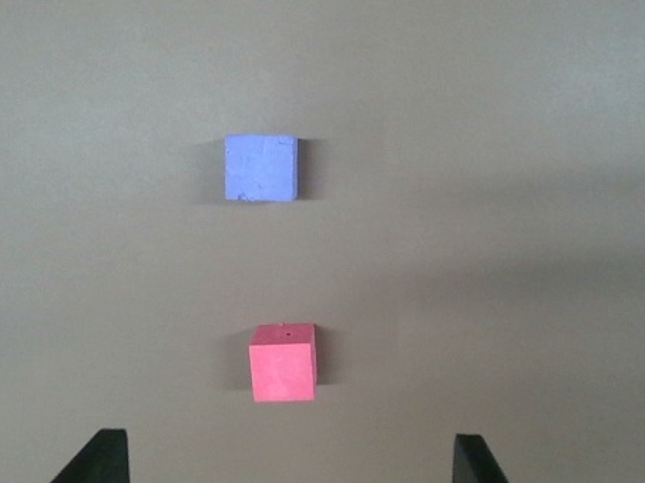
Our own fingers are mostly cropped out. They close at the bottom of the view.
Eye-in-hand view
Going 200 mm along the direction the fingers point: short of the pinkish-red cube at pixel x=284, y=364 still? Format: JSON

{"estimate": true}

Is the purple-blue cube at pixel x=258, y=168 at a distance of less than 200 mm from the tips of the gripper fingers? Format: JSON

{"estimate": false}

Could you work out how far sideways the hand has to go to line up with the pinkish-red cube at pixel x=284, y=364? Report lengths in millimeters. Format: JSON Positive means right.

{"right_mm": -31}

